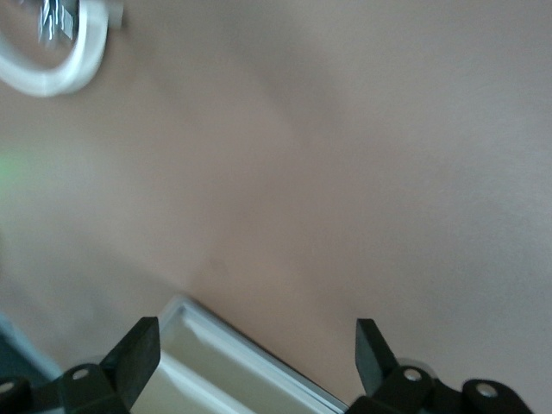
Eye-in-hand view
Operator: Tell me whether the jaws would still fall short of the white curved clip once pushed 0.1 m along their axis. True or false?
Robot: true
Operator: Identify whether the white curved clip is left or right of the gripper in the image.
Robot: Left, as far as I can tell.
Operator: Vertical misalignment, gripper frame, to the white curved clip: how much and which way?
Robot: 0.181 m up relative to the gripper axis.
